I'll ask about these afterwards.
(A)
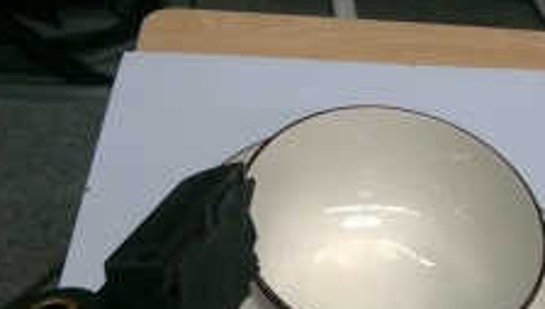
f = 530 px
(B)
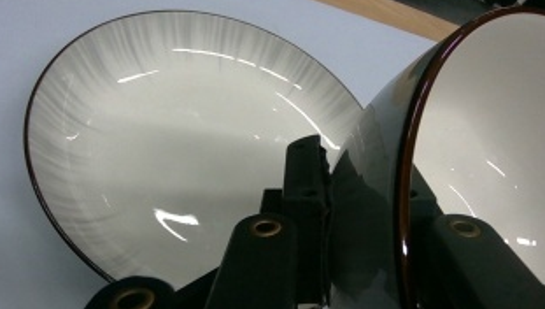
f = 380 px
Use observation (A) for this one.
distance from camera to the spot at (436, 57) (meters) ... 0.43
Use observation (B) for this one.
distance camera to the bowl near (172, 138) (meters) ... 0.21
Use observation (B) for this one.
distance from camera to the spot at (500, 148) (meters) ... 0.17
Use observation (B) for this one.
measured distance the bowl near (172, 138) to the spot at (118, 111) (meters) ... 0.03
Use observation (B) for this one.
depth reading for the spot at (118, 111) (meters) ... 0.20
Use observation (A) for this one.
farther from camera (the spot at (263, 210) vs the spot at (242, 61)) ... spot at (242, 61)
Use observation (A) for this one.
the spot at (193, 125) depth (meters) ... 0.33
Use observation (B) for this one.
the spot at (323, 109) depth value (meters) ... 0.25
